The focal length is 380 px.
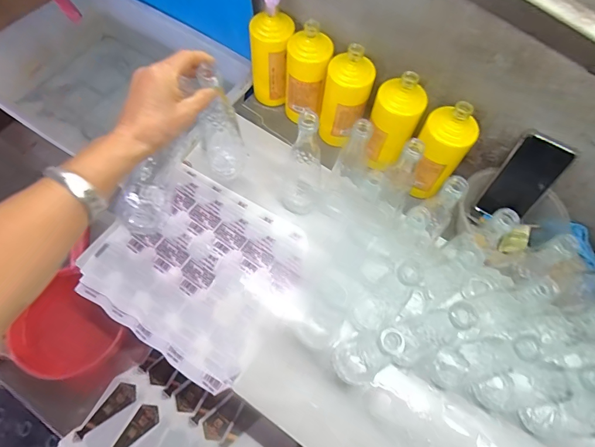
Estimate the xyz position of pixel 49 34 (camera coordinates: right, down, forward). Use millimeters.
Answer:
(-579, -439, 892)

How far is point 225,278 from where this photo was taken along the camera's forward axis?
24.39 inches

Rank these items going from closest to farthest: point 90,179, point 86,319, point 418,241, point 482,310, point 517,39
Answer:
point 90,179 < point 517,39 < point 482,310 < point 418,241 < point 86,319

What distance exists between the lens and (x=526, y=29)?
1.523ft

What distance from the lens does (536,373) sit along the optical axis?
1.609 feet

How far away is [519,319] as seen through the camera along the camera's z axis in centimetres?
51.0

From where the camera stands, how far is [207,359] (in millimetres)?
570

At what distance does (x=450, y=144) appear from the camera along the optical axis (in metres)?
0.587

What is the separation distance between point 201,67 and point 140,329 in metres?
0.396

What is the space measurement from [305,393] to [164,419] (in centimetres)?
24.5

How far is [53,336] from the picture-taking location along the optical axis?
25.21 inches

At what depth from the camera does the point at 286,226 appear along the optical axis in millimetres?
667

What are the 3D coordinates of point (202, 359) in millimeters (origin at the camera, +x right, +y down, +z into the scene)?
(-142, 203, 569)

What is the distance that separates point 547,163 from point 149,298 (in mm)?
703

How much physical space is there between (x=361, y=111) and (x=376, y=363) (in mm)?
422

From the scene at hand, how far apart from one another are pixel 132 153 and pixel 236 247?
307mm

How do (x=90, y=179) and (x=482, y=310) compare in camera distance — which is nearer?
(x=90, y=179)

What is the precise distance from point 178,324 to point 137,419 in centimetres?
18.9

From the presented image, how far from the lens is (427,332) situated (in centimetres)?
57.2

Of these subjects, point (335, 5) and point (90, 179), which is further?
point (335, 5)

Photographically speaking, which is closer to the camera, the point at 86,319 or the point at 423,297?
the point at 423,297

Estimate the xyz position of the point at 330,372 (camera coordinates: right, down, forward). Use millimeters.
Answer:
(51, 229, 589)

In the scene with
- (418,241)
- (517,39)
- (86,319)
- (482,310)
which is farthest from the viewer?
(86,319)
